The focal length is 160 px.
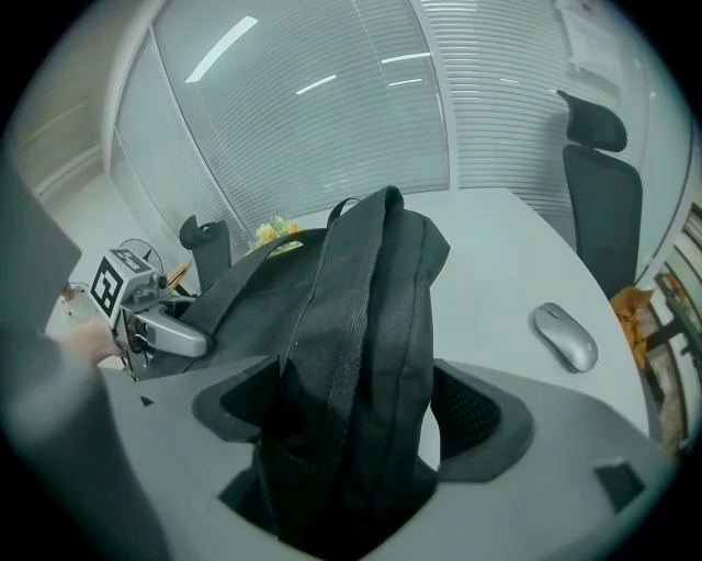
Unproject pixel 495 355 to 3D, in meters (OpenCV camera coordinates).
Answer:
(0.208, 0.111, 0.183)

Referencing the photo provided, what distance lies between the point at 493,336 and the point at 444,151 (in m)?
0.55

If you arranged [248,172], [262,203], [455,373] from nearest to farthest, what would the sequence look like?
[455,373] < [248,172] < [262,203]

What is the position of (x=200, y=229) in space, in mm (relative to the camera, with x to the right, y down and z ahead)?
(-776, -254, 655)

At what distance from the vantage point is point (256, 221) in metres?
0.80

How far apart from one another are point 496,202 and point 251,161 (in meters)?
0.93

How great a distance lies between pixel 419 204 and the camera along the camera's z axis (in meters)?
0.48

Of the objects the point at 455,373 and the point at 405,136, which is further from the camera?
the point at 405,136

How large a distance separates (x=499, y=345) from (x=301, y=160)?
0.78 m

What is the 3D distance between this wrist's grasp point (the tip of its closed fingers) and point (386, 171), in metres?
0.61

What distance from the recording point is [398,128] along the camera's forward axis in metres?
0.40

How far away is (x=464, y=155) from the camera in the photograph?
0.40 metres

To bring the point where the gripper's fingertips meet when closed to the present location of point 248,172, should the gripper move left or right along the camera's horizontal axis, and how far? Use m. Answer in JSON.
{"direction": "left", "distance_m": 0.460}

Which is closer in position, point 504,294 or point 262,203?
point 504,294

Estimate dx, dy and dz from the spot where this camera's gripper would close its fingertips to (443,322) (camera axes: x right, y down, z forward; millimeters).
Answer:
(152, 16, 131)

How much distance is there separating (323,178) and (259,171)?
0.987 feet

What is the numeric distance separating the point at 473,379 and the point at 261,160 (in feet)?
2.82

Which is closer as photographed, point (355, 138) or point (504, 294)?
point (504, 294)

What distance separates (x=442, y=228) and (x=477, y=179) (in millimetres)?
301

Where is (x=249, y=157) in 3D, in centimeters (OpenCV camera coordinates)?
(-43.7, -52.3, 54.8)

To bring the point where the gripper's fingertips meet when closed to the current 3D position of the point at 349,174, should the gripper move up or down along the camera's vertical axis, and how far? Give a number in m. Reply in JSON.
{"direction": "up", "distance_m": 0.440}

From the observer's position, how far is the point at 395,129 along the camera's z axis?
0.41 m

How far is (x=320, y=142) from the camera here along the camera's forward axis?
48.5cm

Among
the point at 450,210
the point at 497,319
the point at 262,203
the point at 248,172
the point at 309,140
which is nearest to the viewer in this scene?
the point at 497,319

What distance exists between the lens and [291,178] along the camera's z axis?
1.973 feet

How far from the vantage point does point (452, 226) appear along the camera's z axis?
1.211 feet

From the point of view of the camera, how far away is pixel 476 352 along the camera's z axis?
0.20 meters
